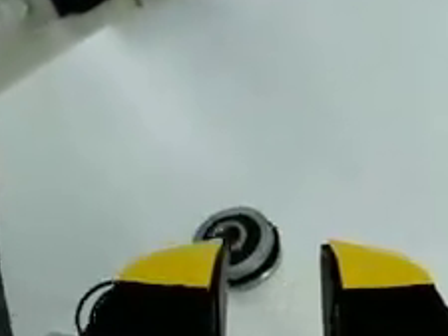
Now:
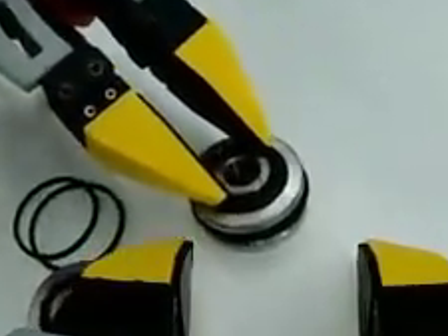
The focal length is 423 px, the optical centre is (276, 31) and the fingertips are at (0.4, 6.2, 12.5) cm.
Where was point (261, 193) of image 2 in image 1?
[242, 250]
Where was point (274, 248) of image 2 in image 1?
[257, 288]
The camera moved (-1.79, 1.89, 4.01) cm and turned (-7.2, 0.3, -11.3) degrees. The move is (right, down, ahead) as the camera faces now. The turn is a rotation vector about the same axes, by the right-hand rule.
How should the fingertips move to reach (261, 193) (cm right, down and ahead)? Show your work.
Match in image 1: (242, 250)
Lens distortion: too large to triangulate
Estimated depth ≈ 13.1 cm
Right of the camera ≈ -0.5 cm
Down from the camera ≈ 5.3 cm
From the fingertips = (right, down, depth) - fingertips = (-0.5, 5.3, 13.1) - (0.4, 6.2, 12.5) = (-0.9, -0.9, 0.6) cm
Between the fingers? maybe
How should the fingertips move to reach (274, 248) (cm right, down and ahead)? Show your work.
Match in image 1: (257, 288)
Lens distortion: too large to triangulate
Estimated depth ≈ 13.4 cm
Right of the camera ≈ -0.1 cm
Down from the camera ≈ 7.6 cm
From the fingertips = (right, down, depth) - fingertips = (-0.1, 7.6, 13.4) - (0.4, 6.2, 12.5) = (-0.5, 1.4, 0.9) cm
Between the fingers? maybe
